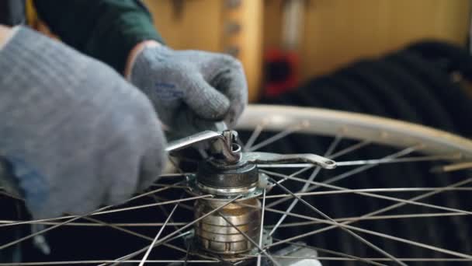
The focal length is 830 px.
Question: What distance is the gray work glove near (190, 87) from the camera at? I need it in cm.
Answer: I'd say 72.9cm.

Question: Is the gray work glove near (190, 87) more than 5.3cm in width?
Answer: yes

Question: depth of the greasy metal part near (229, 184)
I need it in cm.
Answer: Roughly 61.4cm from the viewpoint.

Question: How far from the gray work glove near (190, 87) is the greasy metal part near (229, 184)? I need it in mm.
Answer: roughly 143mm

